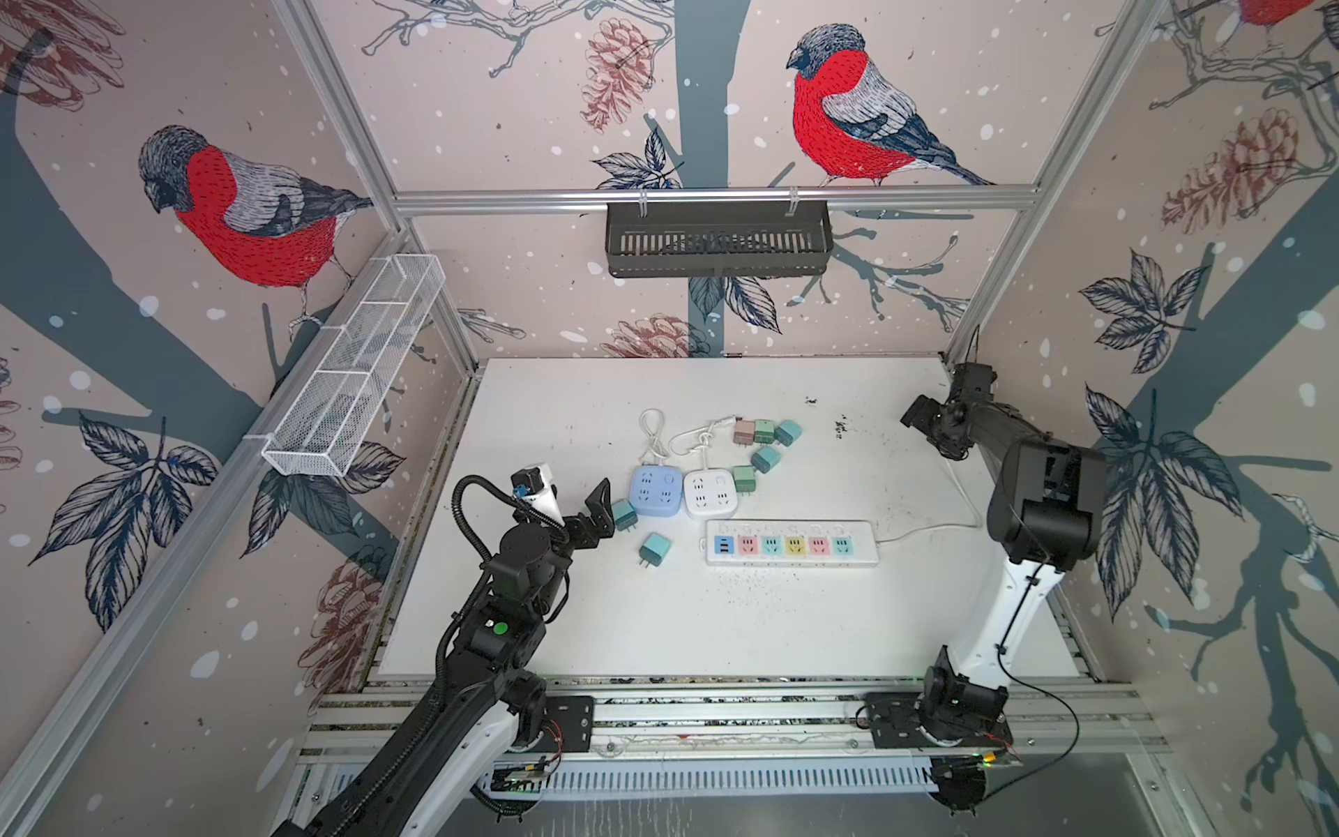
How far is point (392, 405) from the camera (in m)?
0.978
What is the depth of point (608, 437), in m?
1.089
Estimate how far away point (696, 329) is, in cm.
122.1
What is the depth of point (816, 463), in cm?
103.9
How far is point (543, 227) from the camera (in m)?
1.020
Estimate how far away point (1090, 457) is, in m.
0.567
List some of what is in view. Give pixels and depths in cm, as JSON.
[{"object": "brown plug adapter", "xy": [744, 430], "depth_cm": 107.3}, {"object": "blue square power socket", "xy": [656, 490], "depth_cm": 97.0}, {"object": "white mesh shelf", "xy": [356, 363], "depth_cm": 80.4}, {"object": "black wire basket", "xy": [641, 240], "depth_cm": 95.4}]
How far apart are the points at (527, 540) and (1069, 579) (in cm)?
93.3
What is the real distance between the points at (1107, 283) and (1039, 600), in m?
0.518
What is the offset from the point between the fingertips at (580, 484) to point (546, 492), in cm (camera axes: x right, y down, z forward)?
-2.3, -0.7, -10.9
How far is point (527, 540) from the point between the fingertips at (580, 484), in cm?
20.1
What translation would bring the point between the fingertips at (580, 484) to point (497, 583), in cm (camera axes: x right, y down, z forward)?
-5.3, 8.1, -20.7
